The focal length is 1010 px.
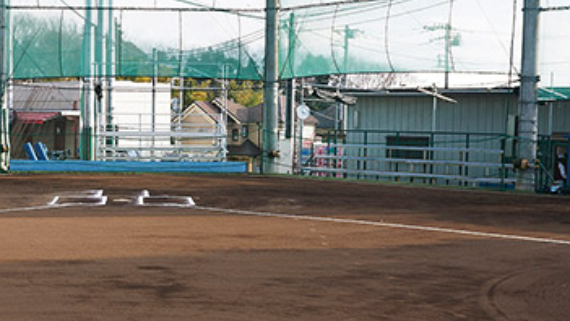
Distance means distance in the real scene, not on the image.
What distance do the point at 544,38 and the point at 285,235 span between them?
13799mm

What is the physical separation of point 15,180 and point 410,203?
36.8ft

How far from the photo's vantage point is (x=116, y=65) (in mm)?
32457

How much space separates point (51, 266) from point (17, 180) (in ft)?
54.3

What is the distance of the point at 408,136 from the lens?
36.8m

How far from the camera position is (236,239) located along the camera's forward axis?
14.7m

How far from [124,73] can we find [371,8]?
825cm

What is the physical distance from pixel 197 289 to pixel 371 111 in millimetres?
29192

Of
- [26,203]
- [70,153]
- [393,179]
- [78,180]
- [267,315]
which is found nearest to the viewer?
[267,315]

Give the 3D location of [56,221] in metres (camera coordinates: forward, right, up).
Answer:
(16.42, -3.79, -1.00)

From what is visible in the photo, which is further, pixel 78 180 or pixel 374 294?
pixel 78 180

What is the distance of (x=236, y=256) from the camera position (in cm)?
1271

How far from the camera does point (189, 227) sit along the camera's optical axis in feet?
52.4

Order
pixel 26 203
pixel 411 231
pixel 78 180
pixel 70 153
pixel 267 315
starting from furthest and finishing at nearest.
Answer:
pixel 70 153, pixel 78 180, pixel 26 203, pixel 411 231, pixel 267 315

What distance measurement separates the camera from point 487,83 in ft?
114

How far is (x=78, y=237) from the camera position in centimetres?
1417

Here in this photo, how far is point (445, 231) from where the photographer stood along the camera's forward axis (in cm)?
1667

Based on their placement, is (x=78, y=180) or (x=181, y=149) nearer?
(x=78, y=180)

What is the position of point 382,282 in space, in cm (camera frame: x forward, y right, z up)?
(1100, 103, -132)

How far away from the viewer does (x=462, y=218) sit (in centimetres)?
1902

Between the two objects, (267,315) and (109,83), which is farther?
(109,83)

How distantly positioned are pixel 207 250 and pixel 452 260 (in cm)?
310

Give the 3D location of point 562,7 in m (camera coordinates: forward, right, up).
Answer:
(26.49, 6.75, 3.76)
